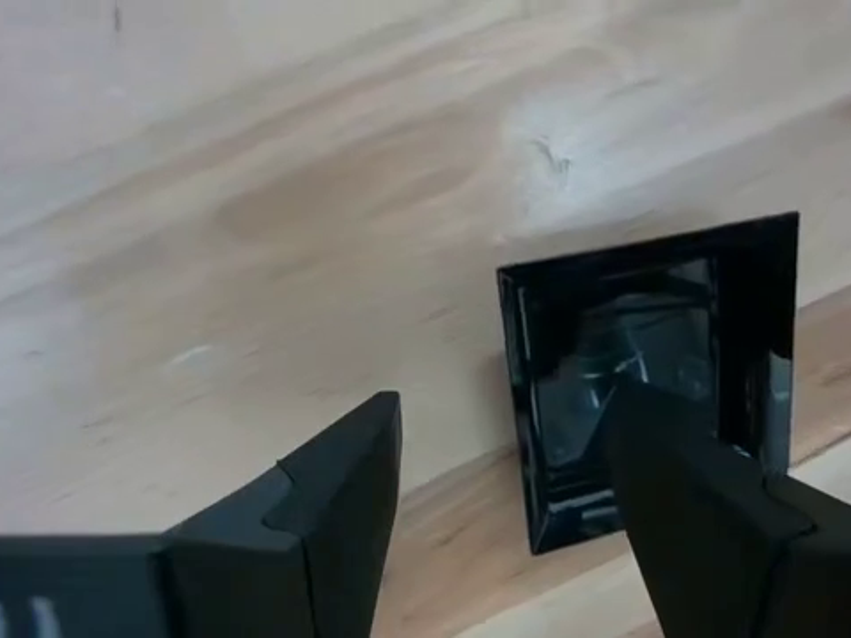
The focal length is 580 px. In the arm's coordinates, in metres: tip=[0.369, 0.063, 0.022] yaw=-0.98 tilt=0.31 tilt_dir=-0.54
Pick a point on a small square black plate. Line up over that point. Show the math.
Small square black plate: pixel (750, 293)
Where the gripper would land: (507, 417)
Gap right in the image ≈ 0.049 m
Gap up in the image ≈ 0.023 m
Image right, in the arm's axes = (cos(yaw), sin(yaw)) = (cos(-0.98), sin(-0.98)) = (0.557, -0.830)
Image up, in the arm's axes = (-sin(yaw), cos(yaw)) = (0.830, 0.557)
Move = gap right × image right + gap up × image up = 0.049 × (0.557, -0.830) + 0.023 × (0.830, 0.557) = (0.046, -0.028) m
Goal = tip + move = (0.369, 0.063) + (0.046, -0.028) = (0.415, 0.035) m
Length of the move = √(0.046² + (-0.028)²) = 0.054 m
Lined up to begin with (within 0.02 m)? 0.054 ≥ 0.02, so no
